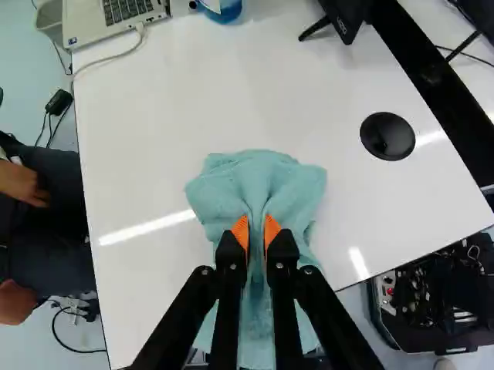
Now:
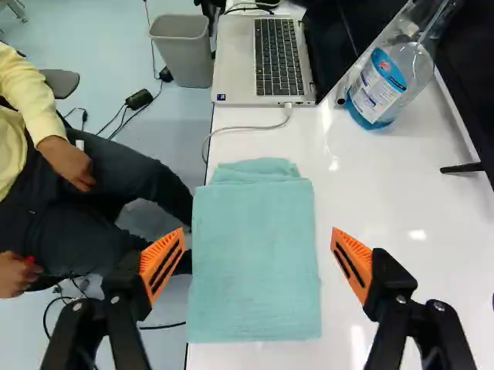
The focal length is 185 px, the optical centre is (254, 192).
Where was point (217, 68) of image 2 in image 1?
[65, 17]
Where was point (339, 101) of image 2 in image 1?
[191, 5]
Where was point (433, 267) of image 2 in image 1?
[297, 124]
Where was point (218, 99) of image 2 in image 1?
[70, 43]
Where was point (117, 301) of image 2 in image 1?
on the gripper
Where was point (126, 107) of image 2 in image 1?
[49, 115]
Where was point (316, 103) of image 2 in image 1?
[167, 14]
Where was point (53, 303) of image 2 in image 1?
[57, 316]
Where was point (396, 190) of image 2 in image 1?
[257, 70]
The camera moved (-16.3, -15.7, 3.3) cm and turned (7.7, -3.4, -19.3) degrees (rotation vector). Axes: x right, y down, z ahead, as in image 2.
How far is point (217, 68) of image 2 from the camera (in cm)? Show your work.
In image 1: (65, 17)
Lens distortion: too large to triangulate
Depth by eye ≈ 41.3 cm
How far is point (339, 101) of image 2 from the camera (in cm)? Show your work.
In image 1: (191, 5)
Lens distortion: too large to triangulate
Depth by eye ≈ 39.6 cm
